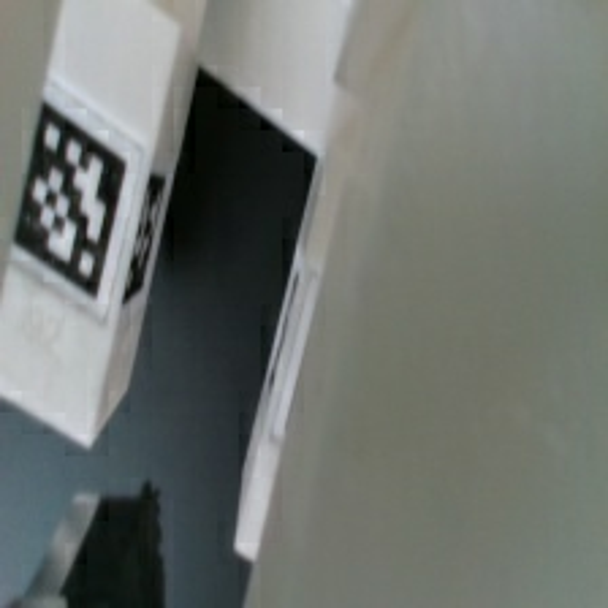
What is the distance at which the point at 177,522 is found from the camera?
0.506ft

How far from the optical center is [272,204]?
0.136 meters

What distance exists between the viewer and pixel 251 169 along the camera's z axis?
0.134 meters

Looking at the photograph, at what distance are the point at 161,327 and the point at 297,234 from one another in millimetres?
49

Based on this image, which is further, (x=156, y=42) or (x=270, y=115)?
(x=270, y=115)

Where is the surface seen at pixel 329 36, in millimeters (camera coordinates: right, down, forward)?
(6, -44, 127)

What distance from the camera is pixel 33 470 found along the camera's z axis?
0.153 meters

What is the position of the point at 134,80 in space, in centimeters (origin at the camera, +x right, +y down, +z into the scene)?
(-4.1, -2.9, 10.2)

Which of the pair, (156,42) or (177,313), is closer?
(156,42)

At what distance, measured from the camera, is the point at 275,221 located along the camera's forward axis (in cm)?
13.6

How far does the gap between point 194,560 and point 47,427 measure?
5.7cm

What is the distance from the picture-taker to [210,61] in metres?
0.129

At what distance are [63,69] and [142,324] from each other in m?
0.053

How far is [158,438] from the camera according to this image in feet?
0.489

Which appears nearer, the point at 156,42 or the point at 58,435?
the point at 156,42

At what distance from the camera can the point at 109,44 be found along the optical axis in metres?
0.101

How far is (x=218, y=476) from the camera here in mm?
151

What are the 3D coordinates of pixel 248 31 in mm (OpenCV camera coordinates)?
(-18, -45, 127)

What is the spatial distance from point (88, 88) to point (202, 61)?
0.036 metres

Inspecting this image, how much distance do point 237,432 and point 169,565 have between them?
4.0cm
